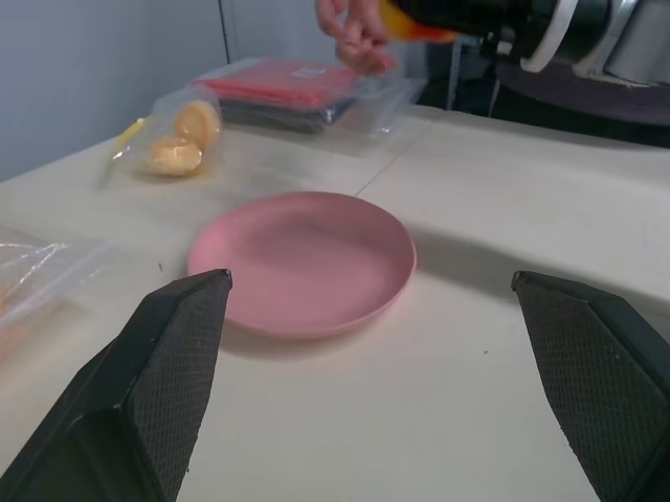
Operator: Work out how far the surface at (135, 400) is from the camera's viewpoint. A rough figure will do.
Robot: The surface at (135, 400) lies at roughly 6 cm from the camera.
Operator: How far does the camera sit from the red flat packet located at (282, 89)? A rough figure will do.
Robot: The range from the camera to the red flat packet located at (282, 89) is 60 cm.
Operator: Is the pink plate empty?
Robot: Yes, it is.
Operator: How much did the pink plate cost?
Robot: The photo can't show what the plate cost.
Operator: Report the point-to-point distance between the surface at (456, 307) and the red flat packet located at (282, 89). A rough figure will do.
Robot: The real-world distance between the surface at (456, 307) and the red flat packet located at (282, 89) is approximately 42 cm.
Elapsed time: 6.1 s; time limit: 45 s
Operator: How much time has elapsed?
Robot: The elapsed time is 6.1 s.
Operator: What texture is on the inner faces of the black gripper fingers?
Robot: A fine, grid-like texture
